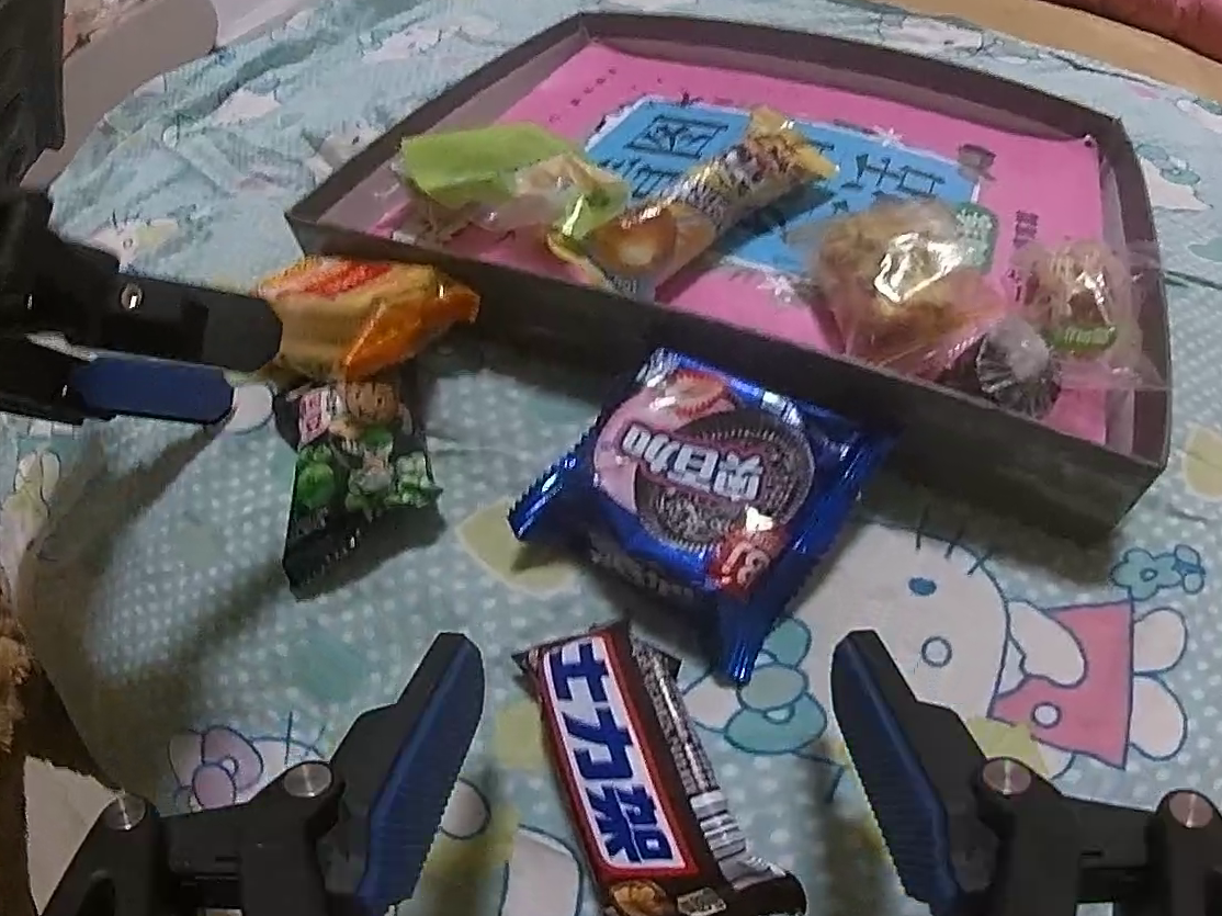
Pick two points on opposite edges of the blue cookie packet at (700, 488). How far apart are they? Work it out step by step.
True size: about 6.3 cm
Edge pixels: (596, 422), (818, 563)
Size in pixels = sqrt((818 - 596)^2 + (563 - 422)^2) = 263 px
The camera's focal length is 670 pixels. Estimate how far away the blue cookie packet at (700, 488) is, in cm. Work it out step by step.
Distance = focal length * true size / size in pixels = 670 * 6.3 / 263 = 16.0 cm
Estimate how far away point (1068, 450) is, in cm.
14.1
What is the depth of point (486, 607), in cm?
16.6
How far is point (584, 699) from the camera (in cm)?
13.5
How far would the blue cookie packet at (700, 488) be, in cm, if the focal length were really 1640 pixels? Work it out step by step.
Distance = focal length * true size / size in pixels = 1640 * 6.3 / 263 = 39.3 cm
